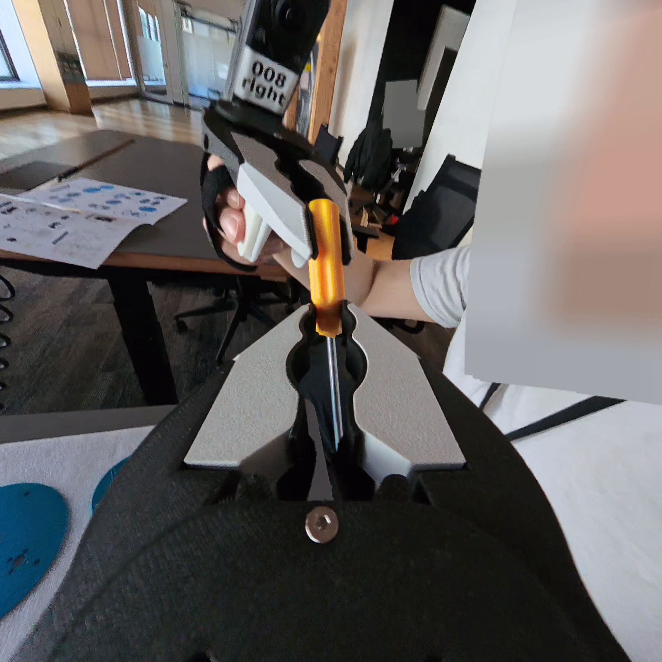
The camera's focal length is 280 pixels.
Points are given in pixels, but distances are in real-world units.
[request] Based on this photo, what's the distance between the spot at (193,226) and the spot at (485,427)?
[reply] 76.7 cm
[request] Tell me how much more distant the spot at (47,342) is than the spot at (324,404).
[reply] 73.6 cm
[request] Where along the depth axis is the spot at (425,475), counting from the camera?
[reply] 6.2 cm
[request] Work out whether the spot at (279,346) or the spot at (485,427) is the more distant one.
[reply] the spot at (279,346)
[request] How far would I have to move to get from the spot at (297,296) to the spot at (324,404) in a straight line?
[reply] 77.6 cm
